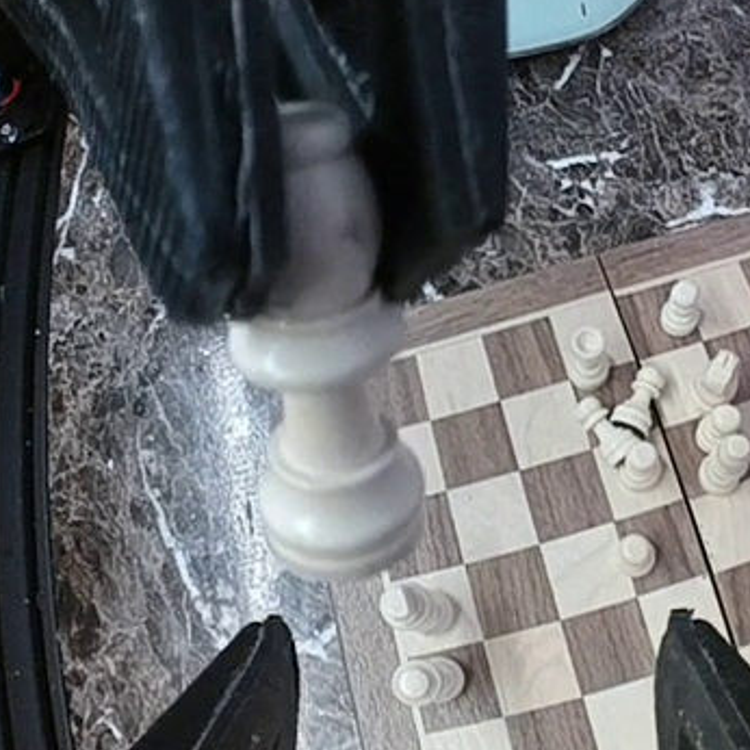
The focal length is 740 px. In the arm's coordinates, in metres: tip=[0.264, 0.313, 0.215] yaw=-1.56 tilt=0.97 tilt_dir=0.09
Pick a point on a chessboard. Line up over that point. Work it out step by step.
Chessboard: pixel (553, 638)
Going straight down, the gripper lands at: (534, 664)
Error right in the picture ≈ 0.008 m
Error up in the picture ≈ 0.009 m
Picture right, in the arm's axes = (cos(yaw), sin(yaw)) = (cos(-1.56), sin(-1.56)) = (0.011, -1.000)
Picture up, in the arm's axes = (-sin(yaw), cos(yaw)) = (1.000, 0.011)
Move = error right × picture right + error up × picture up = 0.008 × (0.011, -1.000) + 0.009 × (1.000, 0.011) = (0.009, -0.008) m
New position = tip + move = (0.264, 0.313) + (0.009, -0.008) = (0.273, 0.305) m
Length of the move = √(0.009² + (-0.008)²) = 0.012 m
Already lined up (within 0.02 m)? 0.012 < 0.02, so yes
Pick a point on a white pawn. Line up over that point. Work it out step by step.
White pawn: pixel (679, 315)
Going straight down, the gripper lands at: (534, 664)
Error right in the picture ≈ 0.063 m
Error up in the picture ≈ 0.132 m
Picture right, in the arm's axes = (cos(yaw), sin(yaw)) = (cos(-1.56), sin(-1.56)) = (0.011, -1.000)
Picture up, in the arm's axes = (-sin(yaw), cos(yaw)) = (1.000, 0.011)
Move = error right × picture right + error up × picture up = 0.063 × (0.011, -1.000) + 0.132 × (1.000, 0.011) = (0.133, -0.062) m
New position = tip + move = (0.264, 0.313) + (0.133, -0.062) = (0.397, 0.251) m
Length of the move = √(0.133² + (-0.062)²) = 0.147 m
Already lined up (within 0.02 m)? 0.147 ≥ 0.02, so no
